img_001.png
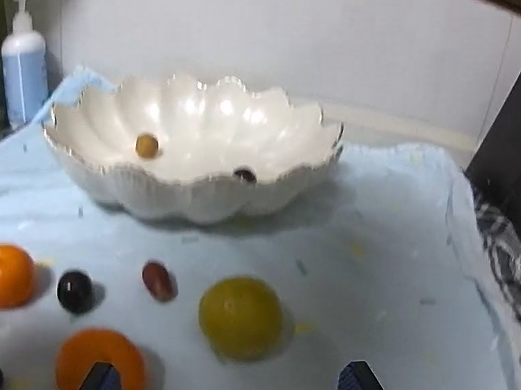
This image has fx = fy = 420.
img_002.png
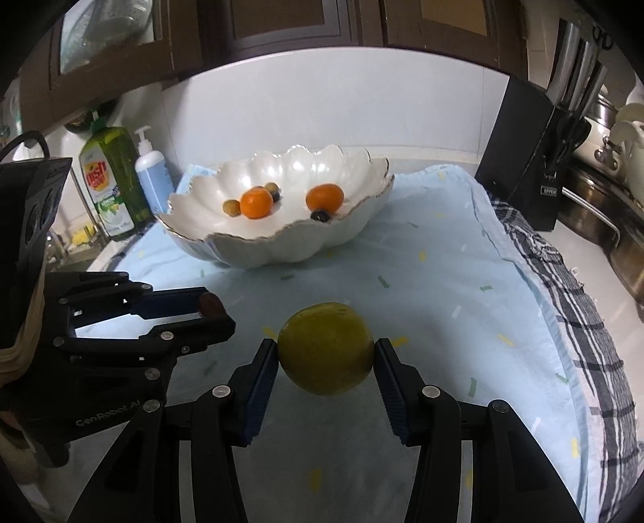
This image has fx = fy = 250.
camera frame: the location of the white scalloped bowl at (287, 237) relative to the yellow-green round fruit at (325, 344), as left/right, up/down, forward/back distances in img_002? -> 1.1 inches left, 2.3 inches up and 3.2 inches forward
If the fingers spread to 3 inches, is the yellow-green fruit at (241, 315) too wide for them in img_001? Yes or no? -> No
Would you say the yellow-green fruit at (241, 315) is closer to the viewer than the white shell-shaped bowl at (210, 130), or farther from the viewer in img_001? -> Closer
